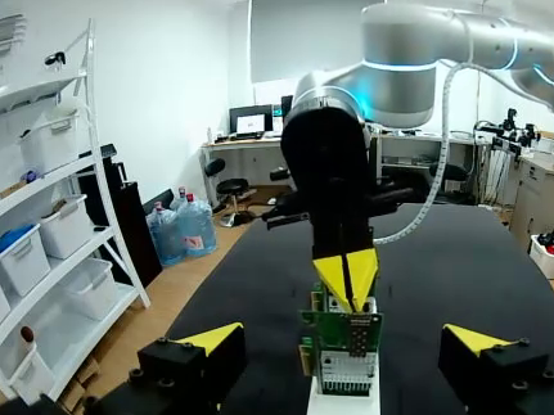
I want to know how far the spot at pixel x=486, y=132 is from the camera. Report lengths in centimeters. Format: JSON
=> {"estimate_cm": 199.5}
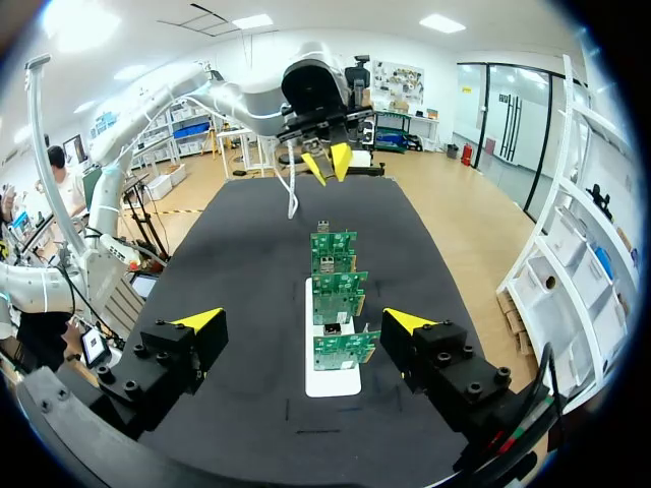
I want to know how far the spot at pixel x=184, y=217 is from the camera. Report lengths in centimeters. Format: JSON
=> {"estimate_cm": 200.6}
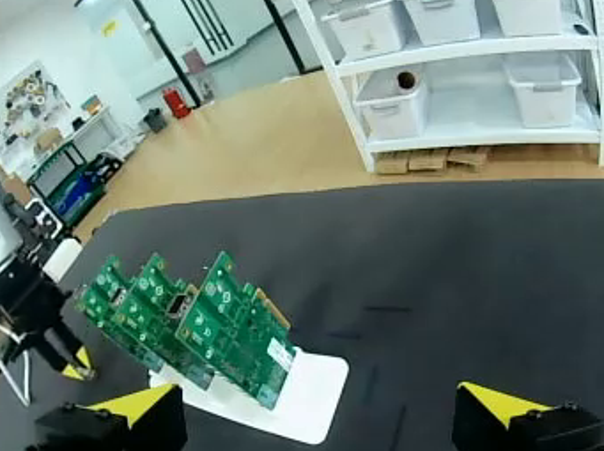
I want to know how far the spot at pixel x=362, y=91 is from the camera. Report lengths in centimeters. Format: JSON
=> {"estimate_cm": 161.4}
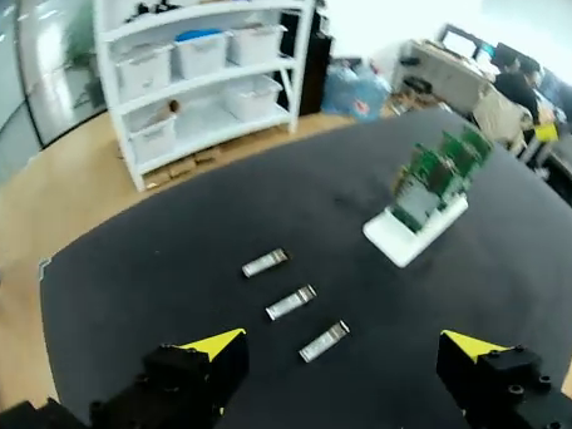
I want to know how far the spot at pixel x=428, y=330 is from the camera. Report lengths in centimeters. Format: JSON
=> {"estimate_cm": 26.6}
